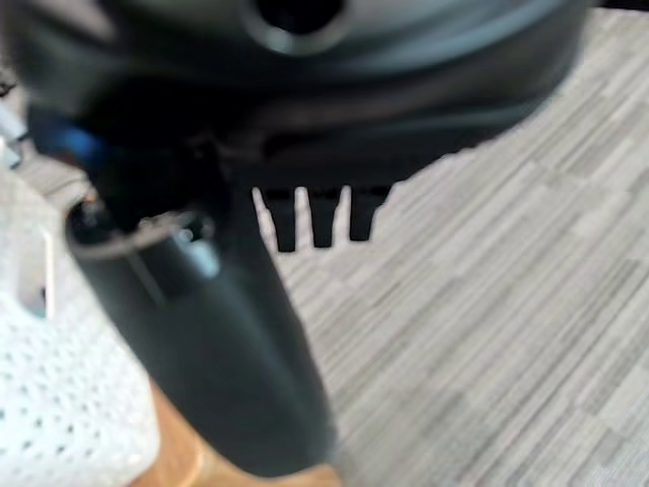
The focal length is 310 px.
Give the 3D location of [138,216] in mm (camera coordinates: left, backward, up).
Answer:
(40, -67, 8)

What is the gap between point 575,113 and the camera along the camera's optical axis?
0.812 m

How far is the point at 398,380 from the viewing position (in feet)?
1.884

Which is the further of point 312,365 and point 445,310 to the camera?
point 445,310

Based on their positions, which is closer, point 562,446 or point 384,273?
point 562,446

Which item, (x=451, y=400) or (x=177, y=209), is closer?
(x=177, y=209)

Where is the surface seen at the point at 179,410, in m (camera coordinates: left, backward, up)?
(0.041, -0.088, -0.045)

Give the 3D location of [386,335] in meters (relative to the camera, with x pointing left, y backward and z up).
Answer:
(-0.132, -0.631, -0.168)

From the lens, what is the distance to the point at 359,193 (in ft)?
0.291

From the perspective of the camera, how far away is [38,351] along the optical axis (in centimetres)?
19.4

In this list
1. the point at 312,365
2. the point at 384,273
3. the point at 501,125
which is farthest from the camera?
the point at 384,273

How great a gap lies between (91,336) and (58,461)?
0.265 ft

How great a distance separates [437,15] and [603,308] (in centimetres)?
69.7

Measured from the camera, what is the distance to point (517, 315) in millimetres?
576

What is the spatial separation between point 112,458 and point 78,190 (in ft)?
5.526

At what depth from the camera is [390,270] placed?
71.8 centimetres

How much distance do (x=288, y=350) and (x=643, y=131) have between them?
1.043 m

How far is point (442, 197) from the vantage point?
792mm

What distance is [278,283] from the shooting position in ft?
0.293

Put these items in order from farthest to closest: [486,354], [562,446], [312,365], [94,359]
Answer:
[486,354] > [562,446] > [94,359] > [312,365]

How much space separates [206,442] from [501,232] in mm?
739

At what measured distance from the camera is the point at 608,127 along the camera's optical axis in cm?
75.1

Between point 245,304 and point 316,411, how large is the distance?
0.174ft
